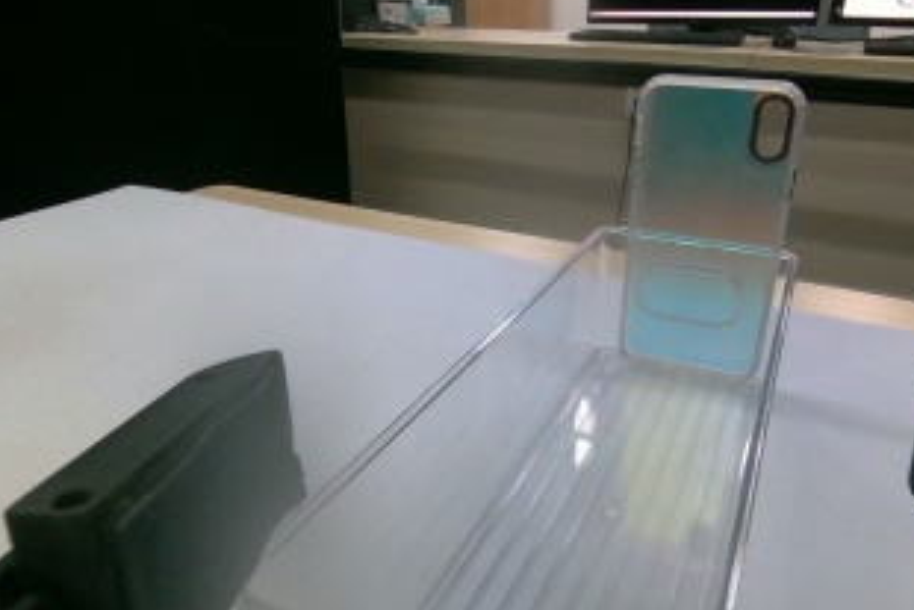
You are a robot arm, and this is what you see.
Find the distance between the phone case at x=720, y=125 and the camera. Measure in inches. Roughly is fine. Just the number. 11
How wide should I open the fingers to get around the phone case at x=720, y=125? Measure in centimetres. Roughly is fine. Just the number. 7
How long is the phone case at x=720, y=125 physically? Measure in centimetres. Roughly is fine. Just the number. 14
